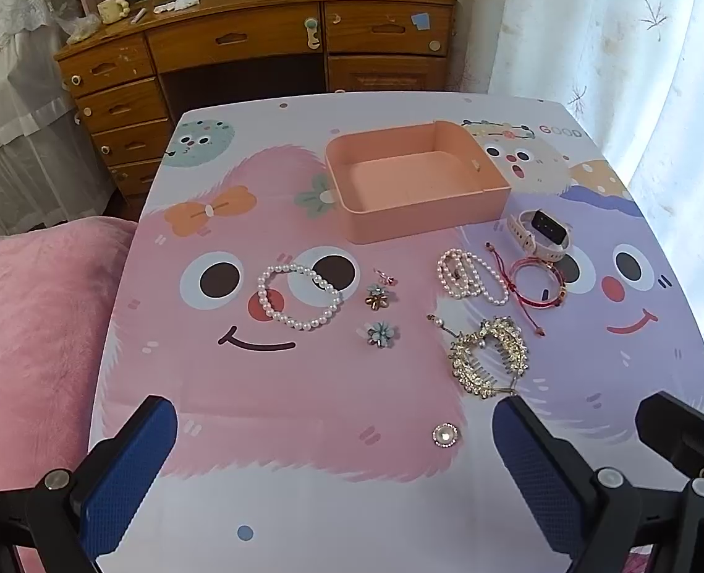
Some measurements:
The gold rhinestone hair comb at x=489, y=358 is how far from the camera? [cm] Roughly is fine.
Its depth is about 31 cm.

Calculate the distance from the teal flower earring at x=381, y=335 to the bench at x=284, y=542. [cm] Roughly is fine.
It comes to 19 cm.

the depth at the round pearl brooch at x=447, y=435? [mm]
That's 280 mm.

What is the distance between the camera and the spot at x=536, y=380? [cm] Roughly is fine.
It's 30 cm away.

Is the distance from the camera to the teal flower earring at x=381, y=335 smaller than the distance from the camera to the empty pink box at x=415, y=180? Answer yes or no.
yes

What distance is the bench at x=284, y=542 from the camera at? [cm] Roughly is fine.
24 cm from the camera.

